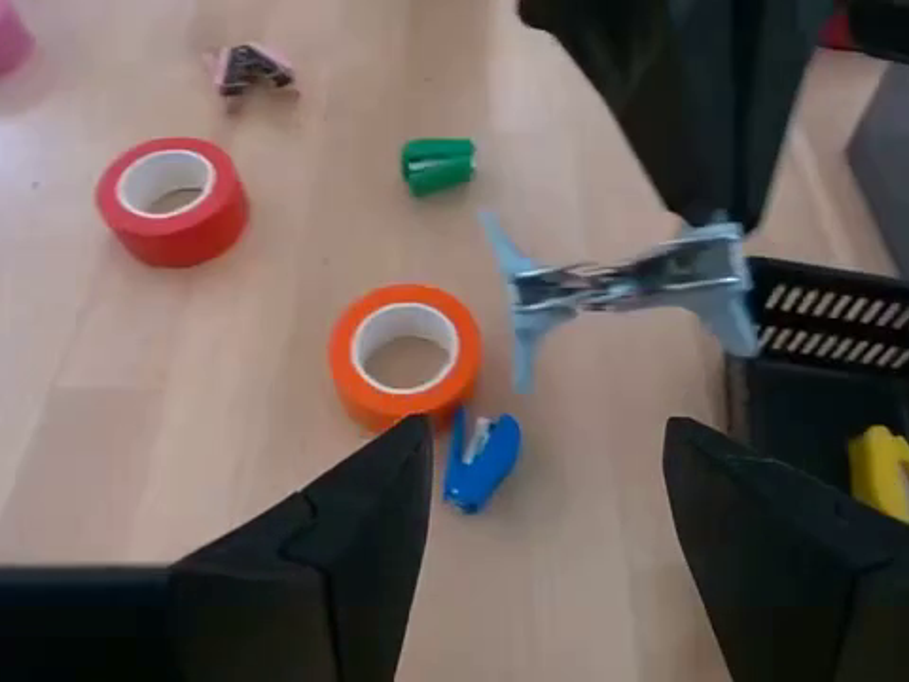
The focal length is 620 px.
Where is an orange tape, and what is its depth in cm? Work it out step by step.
Location: (396, 311)
Endpoints: (331, 363), (480, 349)
Size in pixels = sqrt((480 - 331)**2 + (363 - 349)**2) = 150 px
Actual size ~ 5.9 cm
Distance from the camera = focal length * actual size / size in pixels = 620 * 5.9 / 150 = 24.4 cm
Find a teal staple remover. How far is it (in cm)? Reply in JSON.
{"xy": [692, 275], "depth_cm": 11.5}
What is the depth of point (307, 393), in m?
0.259
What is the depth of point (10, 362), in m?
0.257
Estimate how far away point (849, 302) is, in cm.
25.0
